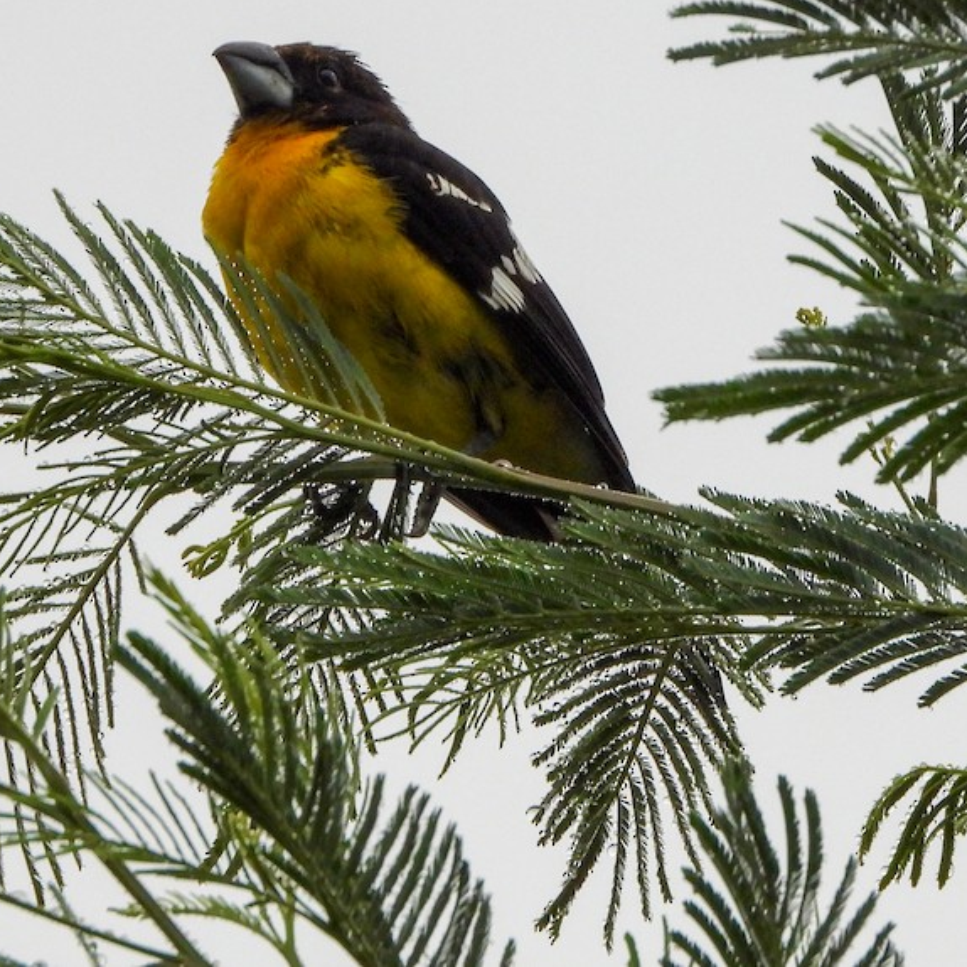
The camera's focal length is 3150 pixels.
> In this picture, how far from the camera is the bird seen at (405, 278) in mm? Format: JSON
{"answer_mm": 752}
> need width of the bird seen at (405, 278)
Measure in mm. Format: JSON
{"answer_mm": 70}
